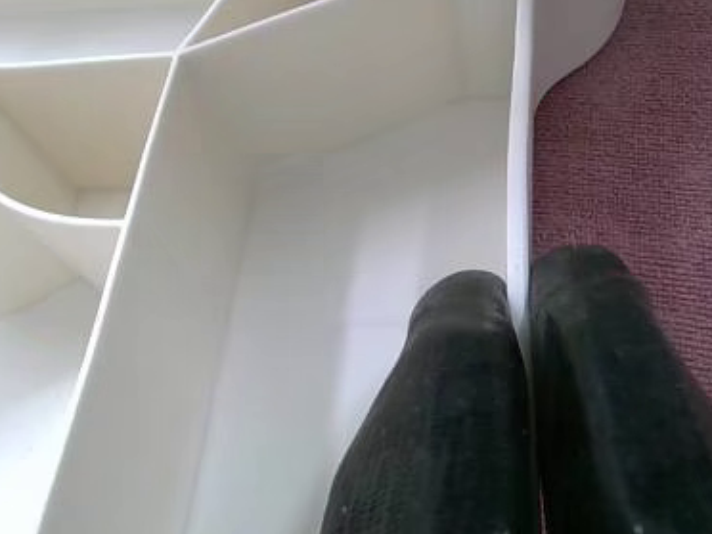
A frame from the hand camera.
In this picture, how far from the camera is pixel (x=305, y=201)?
162 mm.
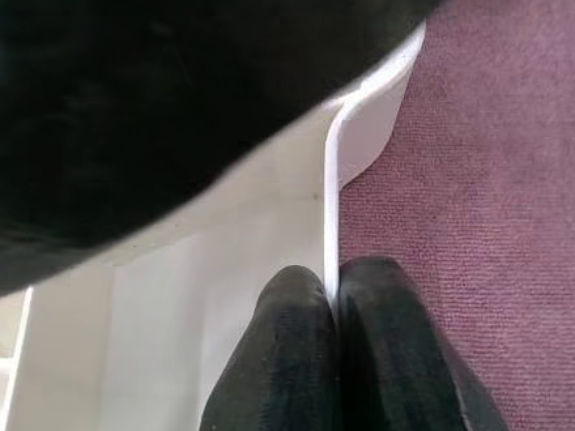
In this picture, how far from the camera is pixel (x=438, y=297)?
186 mm.
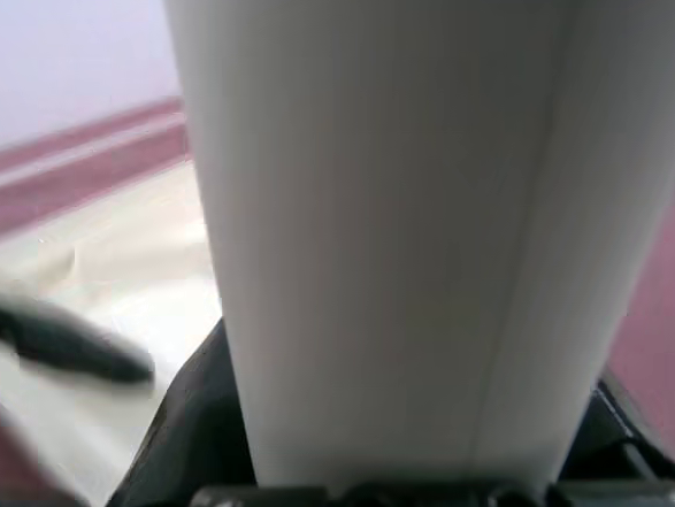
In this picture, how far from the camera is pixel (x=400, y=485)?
64 mm.
